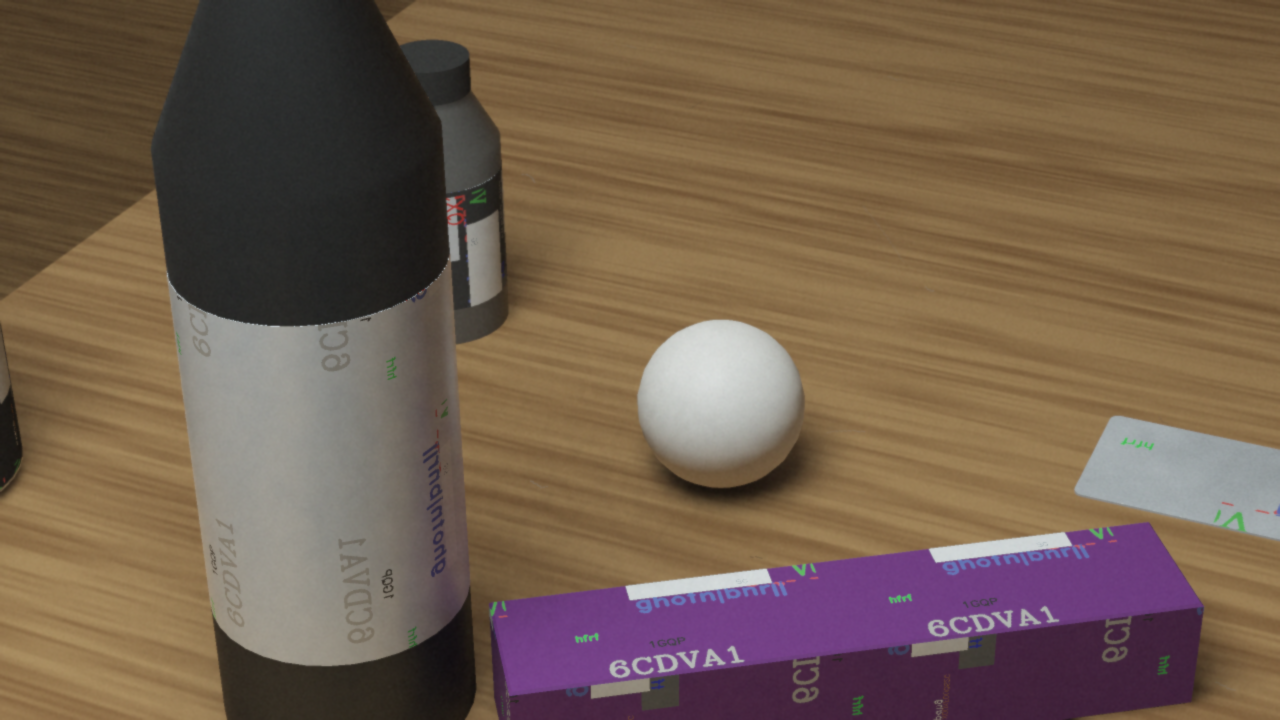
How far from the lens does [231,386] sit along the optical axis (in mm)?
620

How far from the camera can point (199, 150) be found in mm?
592

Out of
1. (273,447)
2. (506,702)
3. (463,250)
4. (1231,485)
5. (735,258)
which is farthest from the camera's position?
(735,258)

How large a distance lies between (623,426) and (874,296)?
0.134m

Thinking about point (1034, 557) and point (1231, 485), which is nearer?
point (1034, 557)

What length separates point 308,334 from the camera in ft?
1.992

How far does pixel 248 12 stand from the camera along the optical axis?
0.582 metres

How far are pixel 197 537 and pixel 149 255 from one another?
0.672 ft

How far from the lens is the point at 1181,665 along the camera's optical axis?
2.286 feet

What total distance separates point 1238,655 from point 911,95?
41.7cm

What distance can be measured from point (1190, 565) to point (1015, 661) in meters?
0.109

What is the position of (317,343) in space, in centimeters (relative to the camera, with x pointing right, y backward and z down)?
(-8.3, -60.9, -0.4)

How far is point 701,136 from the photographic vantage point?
104.5 cm

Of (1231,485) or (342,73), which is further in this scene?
(1231,485)

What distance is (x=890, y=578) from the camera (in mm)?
699

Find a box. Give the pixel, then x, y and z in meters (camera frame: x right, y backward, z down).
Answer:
(868, 638), at (0.065, -0.674, 0.080)

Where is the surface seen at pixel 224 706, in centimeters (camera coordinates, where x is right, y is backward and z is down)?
(-12.4, -70.7, 10.4)

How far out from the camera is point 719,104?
3.522 ft
